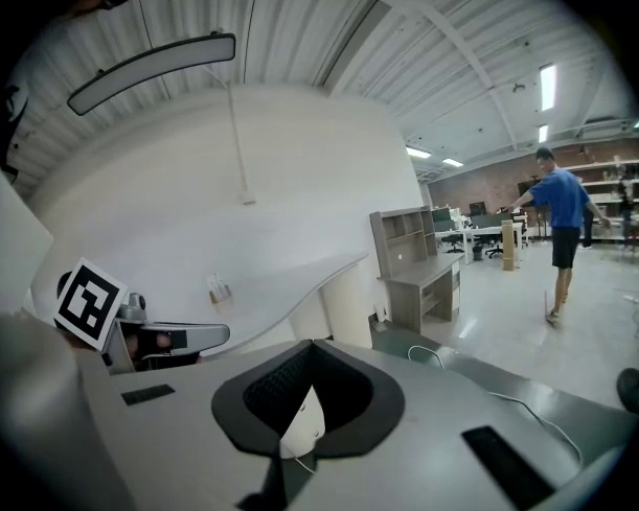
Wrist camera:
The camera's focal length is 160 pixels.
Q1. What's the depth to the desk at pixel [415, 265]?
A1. 149.7 centimetres.

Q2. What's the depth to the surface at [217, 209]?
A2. 93.6 centimetres.

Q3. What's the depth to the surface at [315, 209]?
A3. 120.8 centimetres.

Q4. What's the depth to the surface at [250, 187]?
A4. 102.2 centimetres.

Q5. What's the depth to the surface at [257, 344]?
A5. 37.6 centimetres.

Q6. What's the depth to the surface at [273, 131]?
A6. 107.7 centimetres.

